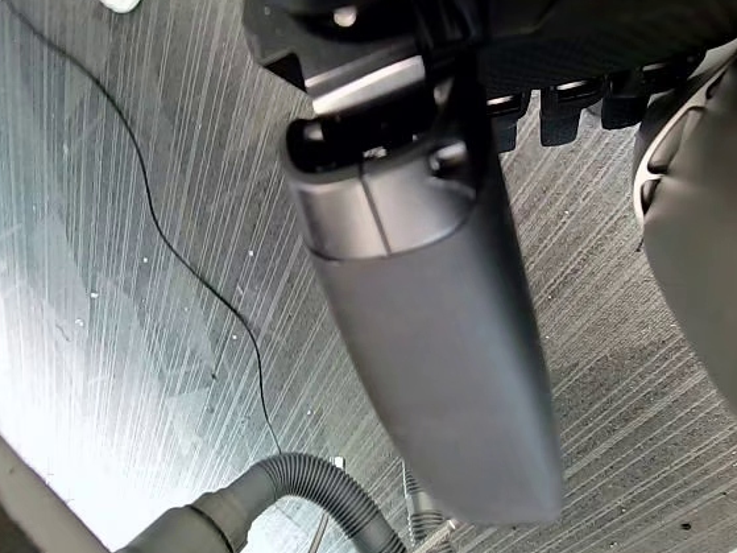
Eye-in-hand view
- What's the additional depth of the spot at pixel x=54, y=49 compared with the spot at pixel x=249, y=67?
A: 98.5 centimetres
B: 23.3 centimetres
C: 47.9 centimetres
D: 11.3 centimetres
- D: 11.3 centimetres
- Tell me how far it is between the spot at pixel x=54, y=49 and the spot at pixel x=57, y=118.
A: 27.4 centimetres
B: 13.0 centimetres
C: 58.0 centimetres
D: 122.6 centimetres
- B: 13.0 centimetres
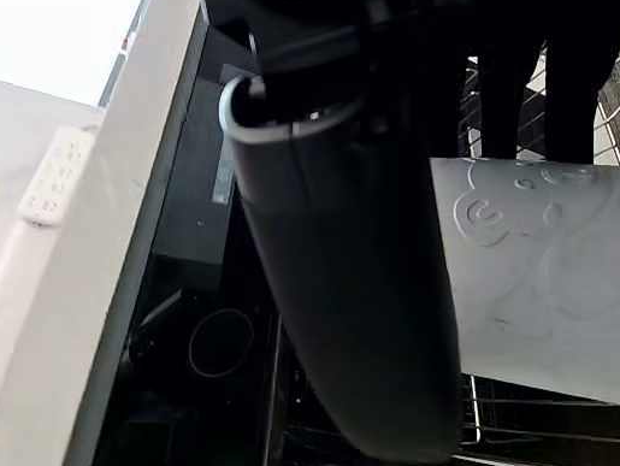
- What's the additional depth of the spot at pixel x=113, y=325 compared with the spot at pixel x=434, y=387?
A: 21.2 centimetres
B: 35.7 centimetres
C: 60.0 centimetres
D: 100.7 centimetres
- A: 21.2 centimetres
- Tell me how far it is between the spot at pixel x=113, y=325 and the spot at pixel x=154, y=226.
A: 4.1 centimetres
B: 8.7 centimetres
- B: 8.7 centimetres
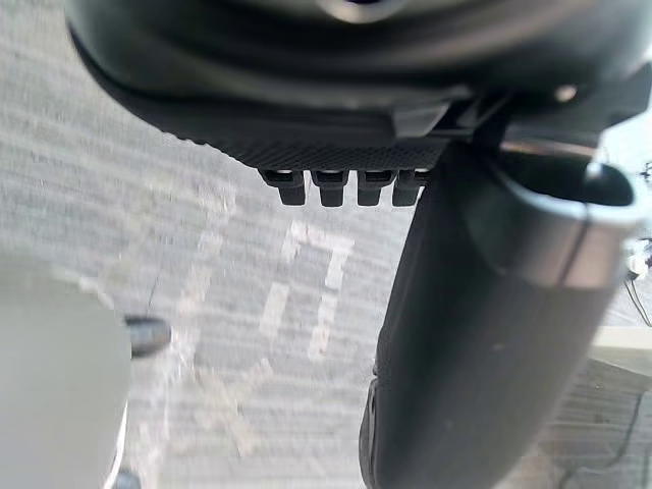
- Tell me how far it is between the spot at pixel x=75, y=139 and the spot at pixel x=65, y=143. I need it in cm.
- 1.6 centimetres
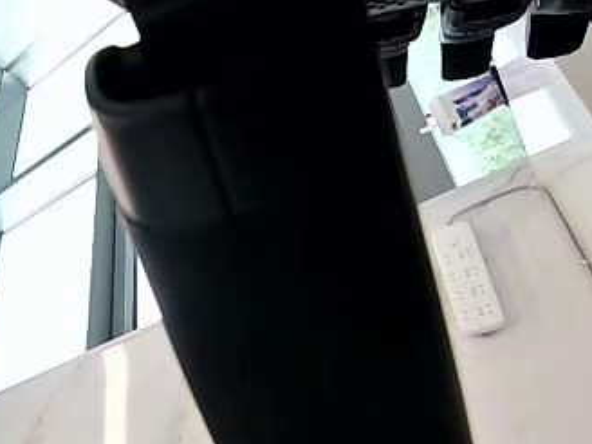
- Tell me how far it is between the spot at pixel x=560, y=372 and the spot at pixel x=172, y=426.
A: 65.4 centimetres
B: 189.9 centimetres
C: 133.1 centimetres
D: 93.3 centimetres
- A: 65.4 centimetres
